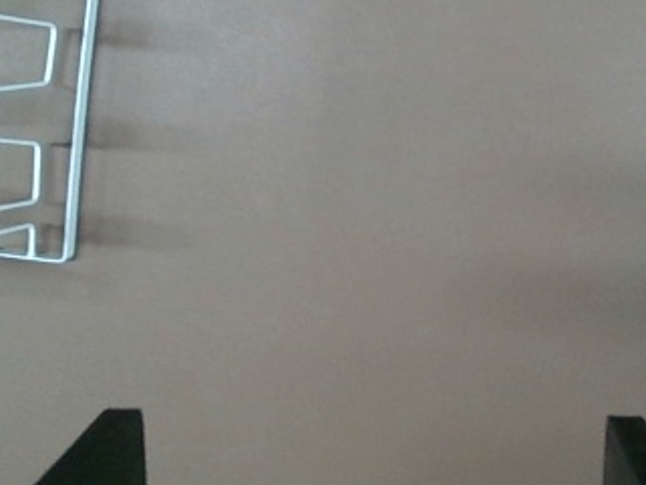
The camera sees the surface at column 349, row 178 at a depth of 57.3 centimeters.
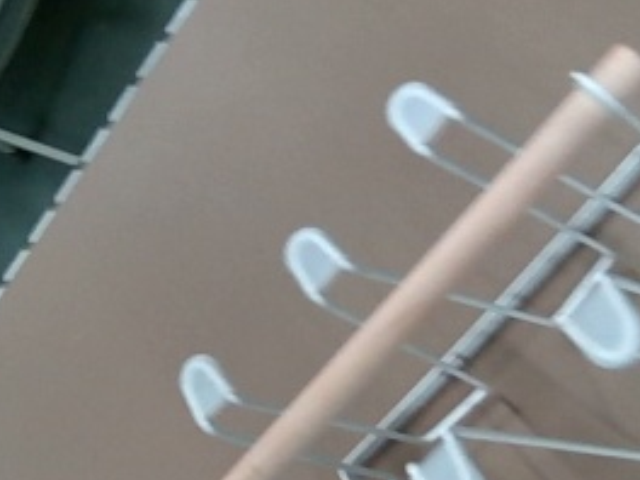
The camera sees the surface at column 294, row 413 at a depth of 30.4 centimeters.
